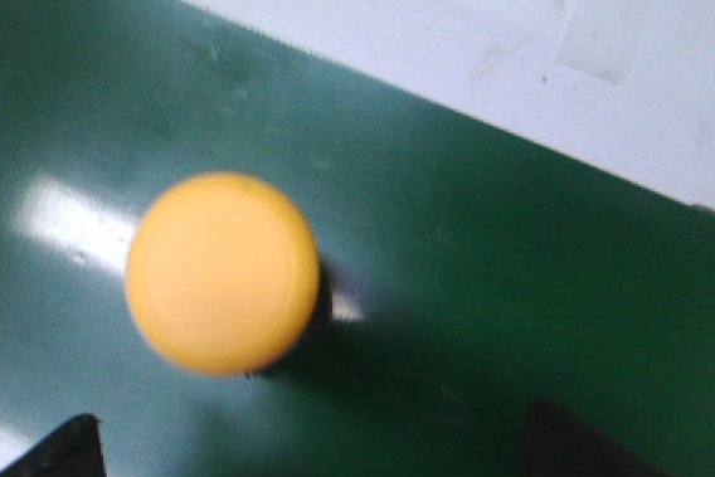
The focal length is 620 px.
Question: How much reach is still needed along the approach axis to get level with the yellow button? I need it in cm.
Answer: The gripper's remaining advance to be level with the yellow button is 0.9 cm.

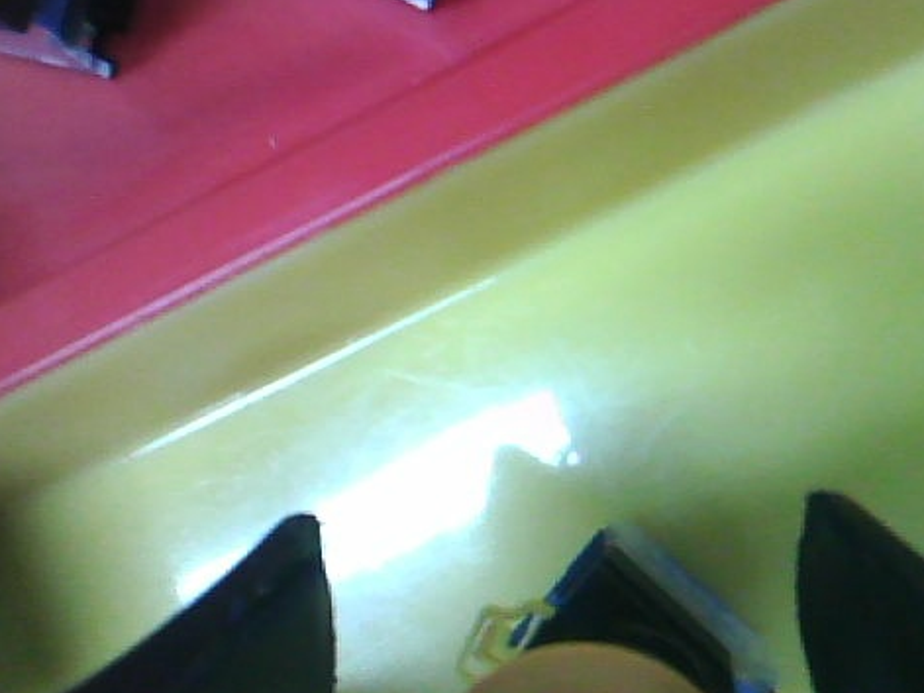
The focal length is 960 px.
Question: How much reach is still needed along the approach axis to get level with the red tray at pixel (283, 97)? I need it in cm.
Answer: The gripper's remaining advance to be level with the red tray at pixel (283, 97) is 9.4 cm.

